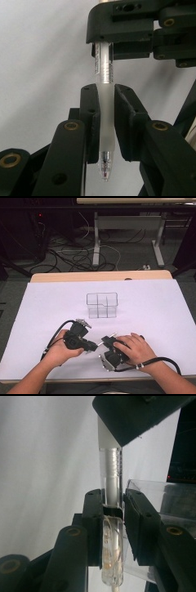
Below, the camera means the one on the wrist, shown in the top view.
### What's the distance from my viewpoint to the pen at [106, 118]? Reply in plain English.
101 millimeters, roughly.

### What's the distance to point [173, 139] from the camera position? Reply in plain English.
I'd say 67 millimeters.

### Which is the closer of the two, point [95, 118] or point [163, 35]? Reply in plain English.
Point [95, 118] is closer.

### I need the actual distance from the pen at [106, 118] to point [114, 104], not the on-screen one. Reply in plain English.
The distance is about 10 millimeters.

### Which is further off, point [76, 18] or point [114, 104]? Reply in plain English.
It would be point [76, 18].

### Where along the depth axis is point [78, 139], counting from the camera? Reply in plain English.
That's 67 millimeters.

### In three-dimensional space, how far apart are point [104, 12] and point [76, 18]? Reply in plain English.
It's about 91 millimeters.

